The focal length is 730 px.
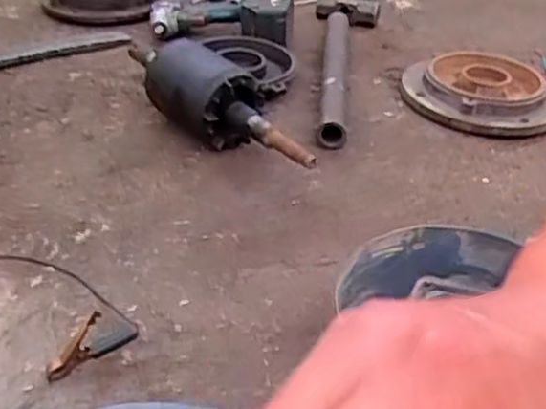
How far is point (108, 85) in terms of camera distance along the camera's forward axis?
43.40 inches

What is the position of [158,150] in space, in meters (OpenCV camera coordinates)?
(-0.154, -0.072, 0.971)

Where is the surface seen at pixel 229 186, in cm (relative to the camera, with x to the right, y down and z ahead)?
(-5.3, -2.2, 88.8)

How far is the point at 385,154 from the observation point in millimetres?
953

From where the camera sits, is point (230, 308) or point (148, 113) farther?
point (148, 113)

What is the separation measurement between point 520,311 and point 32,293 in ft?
1.941

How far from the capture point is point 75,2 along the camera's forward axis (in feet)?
4.383

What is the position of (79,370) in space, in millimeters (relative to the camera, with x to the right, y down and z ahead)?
(-166, 143, 625)

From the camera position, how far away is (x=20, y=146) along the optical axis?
36.90 inches

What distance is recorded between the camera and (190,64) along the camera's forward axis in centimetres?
94.7

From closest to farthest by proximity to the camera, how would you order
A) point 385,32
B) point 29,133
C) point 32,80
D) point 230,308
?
point 230,308, point 29,133, point 32,80, point 385,32

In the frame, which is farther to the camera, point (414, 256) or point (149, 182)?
point (149, 182)

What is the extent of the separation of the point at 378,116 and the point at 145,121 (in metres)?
0.335

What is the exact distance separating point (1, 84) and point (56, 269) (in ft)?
1.508

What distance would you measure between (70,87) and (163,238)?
416 millimetres

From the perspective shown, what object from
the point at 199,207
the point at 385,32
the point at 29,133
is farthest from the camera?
the point at 385,32

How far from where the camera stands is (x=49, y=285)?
28.36 inches

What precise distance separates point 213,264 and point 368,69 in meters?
0.569

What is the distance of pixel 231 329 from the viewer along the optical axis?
679 mm

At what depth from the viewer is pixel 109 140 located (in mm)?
969

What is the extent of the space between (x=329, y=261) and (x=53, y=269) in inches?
11.29

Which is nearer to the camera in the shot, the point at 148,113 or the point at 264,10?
the point at 148,113

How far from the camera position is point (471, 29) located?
129.5 centimetres
